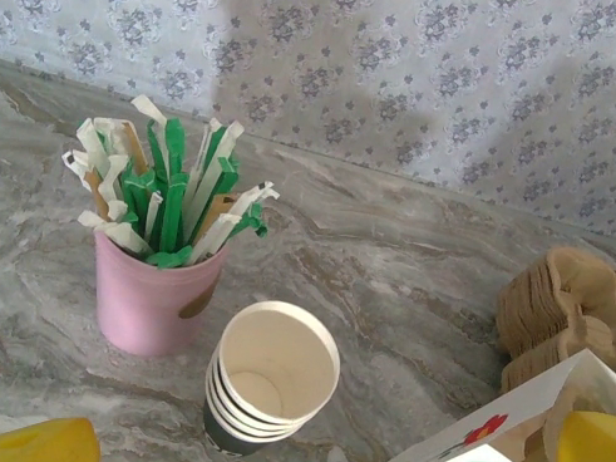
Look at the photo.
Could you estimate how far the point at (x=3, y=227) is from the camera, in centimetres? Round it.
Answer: Estimated at 51 cm.
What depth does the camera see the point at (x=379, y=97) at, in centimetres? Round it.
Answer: I'd estimate 68 cm.
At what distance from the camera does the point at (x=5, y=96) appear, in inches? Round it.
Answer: Somewhere near 24 in.
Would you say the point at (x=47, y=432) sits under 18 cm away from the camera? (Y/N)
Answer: Y
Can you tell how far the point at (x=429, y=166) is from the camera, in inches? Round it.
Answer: Roughly 30 in.
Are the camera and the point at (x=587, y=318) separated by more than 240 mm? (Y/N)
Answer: Y
